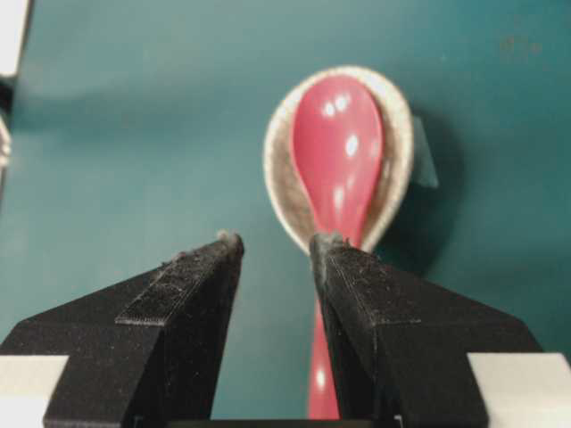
How far away from the viewer does the point at (262, 356) sit in inches? Just the number. 9.6
Depth of the point at (410, 142) from the viewer in inches? Just the number. 8.6
Measure the point at (292, 151) to the point at (401, 225), straight line. Use inches. Just the number. 2.2
How far does the camera sit from the point at (238, 300) in inches? Just the number. 10.2
is the point at (292, 151) nearer to camera compared to the point at (475, 392) no
Roughly how much farther back than the point at (401, 225) is the point at (215, 156) in inches? Just the number. 2.3
distance the point at (238, 300) and the point at (262, 356)
Use inches. Just the number. 1.1
